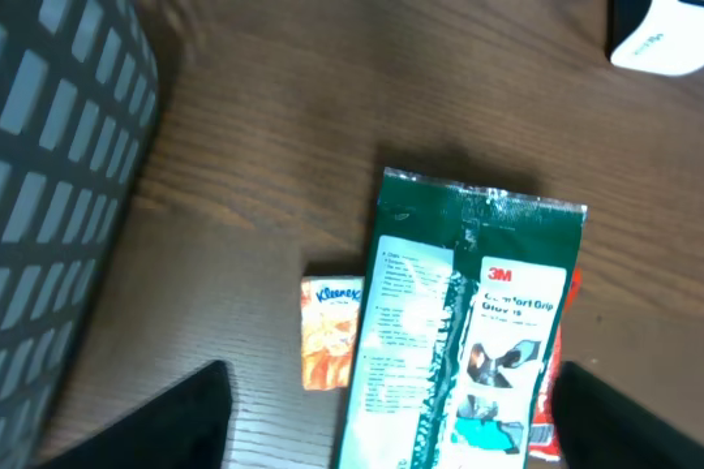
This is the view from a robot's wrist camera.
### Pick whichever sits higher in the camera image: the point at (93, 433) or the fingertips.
the fingertips

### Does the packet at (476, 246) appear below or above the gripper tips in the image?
above

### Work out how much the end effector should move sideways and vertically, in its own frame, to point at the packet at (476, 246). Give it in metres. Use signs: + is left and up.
(-0.060, -0.060)

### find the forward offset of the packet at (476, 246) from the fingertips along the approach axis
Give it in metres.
0.180

